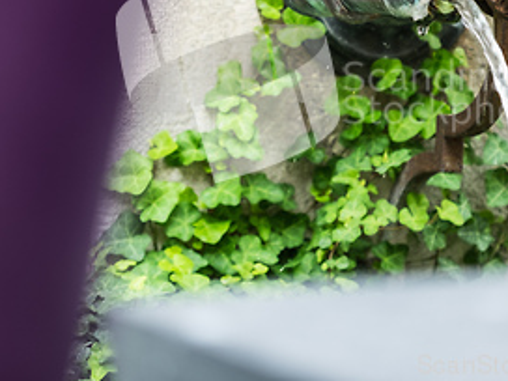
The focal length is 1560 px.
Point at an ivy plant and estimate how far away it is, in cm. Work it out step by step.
Location: (273, 213)
Edge pixels: (94, 251), (497, 135)
Apparent size = sqrt((497 - 94)**2 + (251 - 135)**2) = 419 px
True size ~ 37.8 cm
Depth = focal length * true size / apparent size = 1560 * 37.8 / 419 = 140.7 cm
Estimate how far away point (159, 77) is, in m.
1.376
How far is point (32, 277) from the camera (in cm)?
117.3
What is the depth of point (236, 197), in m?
1.371
